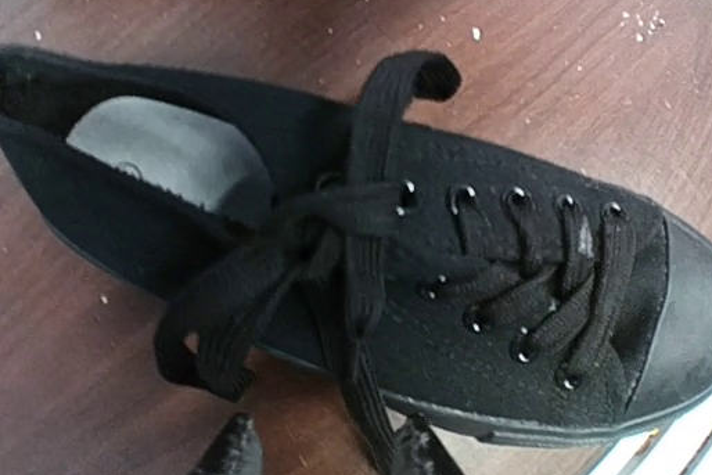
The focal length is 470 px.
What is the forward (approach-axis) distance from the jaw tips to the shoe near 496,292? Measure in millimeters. 27 mm
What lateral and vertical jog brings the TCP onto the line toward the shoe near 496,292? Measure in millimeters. 42 mm to the right, 20 mm up
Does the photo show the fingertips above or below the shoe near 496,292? below
